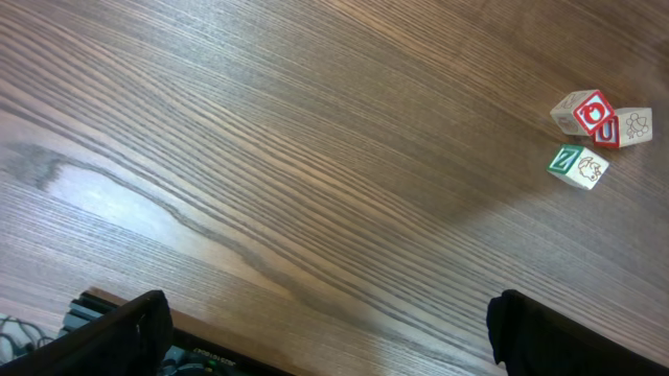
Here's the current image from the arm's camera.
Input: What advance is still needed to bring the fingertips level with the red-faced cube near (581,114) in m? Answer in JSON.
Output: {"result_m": 0.226}
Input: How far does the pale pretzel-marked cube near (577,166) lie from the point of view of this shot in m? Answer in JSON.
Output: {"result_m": 0.306}
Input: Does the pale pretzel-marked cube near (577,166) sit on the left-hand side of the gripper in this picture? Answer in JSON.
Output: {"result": false}
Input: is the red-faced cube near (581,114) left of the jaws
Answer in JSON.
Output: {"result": false}
